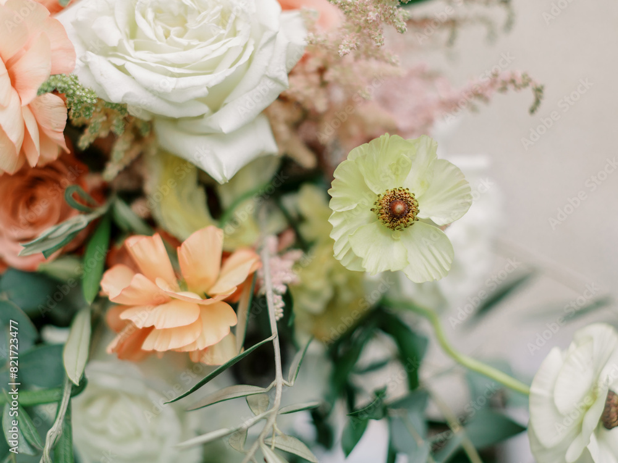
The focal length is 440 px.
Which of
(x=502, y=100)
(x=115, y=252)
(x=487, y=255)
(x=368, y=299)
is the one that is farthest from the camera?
(x=502, y=100)

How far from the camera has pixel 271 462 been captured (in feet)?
0.71

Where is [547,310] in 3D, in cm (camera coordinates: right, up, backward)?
(27, -9, -49)

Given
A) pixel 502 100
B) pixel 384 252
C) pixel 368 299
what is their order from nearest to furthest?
pixel 384 252
pixel 368 299
pixel 502 100

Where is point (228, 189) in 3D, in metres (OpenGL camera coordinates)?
(-0.06, 0.03, -0.33)

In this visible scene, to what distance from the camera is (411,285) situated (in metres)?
0.40

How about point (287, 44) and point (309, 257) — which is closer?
point (287, 44)

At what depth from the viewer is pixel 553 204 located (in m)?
0.66

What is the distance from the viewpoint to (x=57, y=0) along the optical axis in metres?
0.27

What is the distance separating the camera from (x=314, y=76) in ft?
0.98

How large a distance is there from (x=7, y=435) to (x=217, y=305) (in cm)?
14

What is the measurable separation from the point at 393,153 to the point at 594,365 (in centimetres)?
20

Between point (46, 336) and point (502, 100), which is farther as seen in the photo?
point (502, 100)

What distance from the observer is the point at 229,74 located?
9.9 inches

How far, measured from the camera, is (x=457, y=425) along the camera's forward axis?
15.0 inches

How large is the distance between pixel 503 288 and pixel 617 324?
0.11 metres

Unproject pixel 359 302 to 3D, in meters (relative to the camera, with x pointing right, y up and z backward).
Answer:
(0.04, -0.06, -0.38)

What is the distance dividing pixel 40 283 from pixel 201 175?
0.48ft

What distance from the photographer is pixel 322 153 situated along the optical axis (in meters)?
0.39

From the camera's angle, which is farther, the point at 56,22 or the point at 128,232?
the point at 128,232

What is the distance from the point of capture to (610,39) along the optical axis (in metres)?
0.64

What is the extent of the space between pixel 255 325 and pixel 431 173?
0.21 meters
